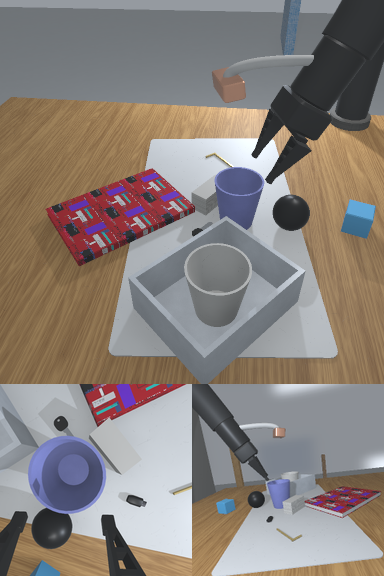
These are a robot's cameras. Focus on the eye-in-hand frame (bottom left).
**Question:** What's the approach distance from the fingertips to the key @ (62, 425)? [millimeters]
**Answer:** 131 millimeters

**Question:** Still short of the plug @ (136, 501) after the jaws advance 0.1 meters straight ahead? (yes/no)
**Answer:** no

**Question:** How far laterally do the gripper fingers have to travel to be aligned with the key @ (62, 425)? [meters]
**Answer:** 0.013 meters to the left

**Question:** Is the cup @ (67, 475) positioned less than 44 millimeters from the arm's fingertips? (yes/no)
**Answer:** no

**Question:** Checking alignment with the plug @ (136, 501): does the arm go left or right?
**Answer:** right

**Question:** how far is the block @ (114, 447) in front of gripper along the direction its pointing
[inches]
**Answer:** 3.4 inches

